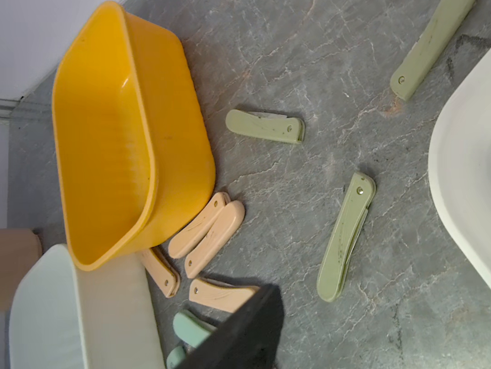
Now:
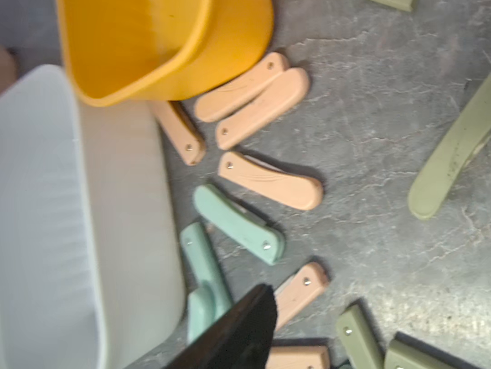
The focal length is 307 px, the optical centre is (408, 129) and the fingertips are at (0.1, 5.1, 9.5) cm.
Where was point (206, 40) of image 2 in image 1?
[157, 203]
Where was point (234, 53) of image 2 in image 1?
[185, 202]
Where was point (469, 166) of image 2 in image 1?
[355, 250]
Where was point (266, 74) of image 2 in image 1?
[213, 210]
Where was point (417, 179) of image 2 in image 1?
[320, 270]
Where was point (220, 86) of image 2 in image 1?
[184, 226]
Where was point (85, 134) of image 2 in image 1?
[82, 296]
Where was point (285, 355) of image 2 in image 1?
out of view
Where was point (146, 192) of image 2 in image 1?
[134, 331]
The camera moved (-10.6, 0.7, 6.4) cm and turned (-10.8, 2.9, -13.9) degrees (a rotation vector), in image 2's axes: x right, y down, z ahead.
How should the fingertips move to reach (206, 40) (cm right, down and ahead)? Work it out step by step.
Same point in image 1: (157, 203)
Lens distortion: small
With the camera's turn undone = (157, 203) rotated by (10.8, -2.9, 13.9) degrees = (129, 80)
Shift in x = 129 - 206 = -77 px
Pixels from centre = 129 - 408 = -279 px
Depth = (focal length · move right - pixels from centre · move ahead) / shift = (307 · (-10.6) - (-279) · 6.4) / (-77) = (-3254.2 - (-1785.6)) / (-77) = -1468.6 / (-77) = 19.1 cm
Right of the camera ≈ -12.6 cm
Down from the camera ≈ -5.1 cm
Offset = (right, down, depth) - fingertips = (-12.6, -5.1, 19.1) - (0.1, 5.1, 9.5) = (-12.7, -10.2, 9.6) cm
Is that point where the fingertips would close? no
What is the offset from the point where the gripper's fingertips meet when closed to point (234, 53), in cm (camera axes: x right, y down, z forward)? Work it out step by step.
Same point in image 1: (185, 202)
Lens distortion: small
With the camera's turn undone = (185, 202) rotated by (10.8, -2.9, 13.9) degrees = (158, 86)
Shift in x = 158 - 234 = -76 px
Pixels from centre = 158 - 408 = -250 px
Depth = (focal length · move right - pixels from centre · move ahead) / shift = (307 · (-10.6) - (-250) · 6.4) / (-76) = (-3254.2 - (-1600)) / (-76) = -1654.2 / (-76) = 21.8 cm
Right of the camera ≈ -12.4 cm
Down from the camera ≈ -5.0 cm
Offset = (right, down, depth) - fingertips = (-12.4, -5.0, 21.8) - (0.1, 5.1, 9.5) = (-12.5, -10.1, 12.3) cm
Is that point where the fingertips would close? no
